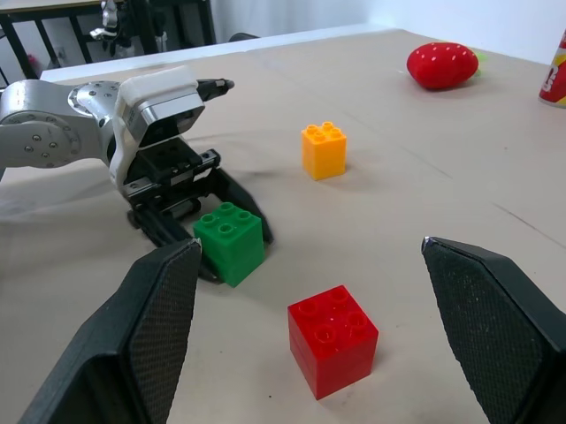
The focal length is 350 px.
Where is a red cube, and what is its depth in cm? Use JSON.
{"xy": [332, 339], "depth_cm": 14.8}
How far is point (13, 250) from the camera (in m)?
0.26
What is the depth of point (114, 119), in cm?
21.8
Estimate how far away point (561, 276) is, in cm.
21.0
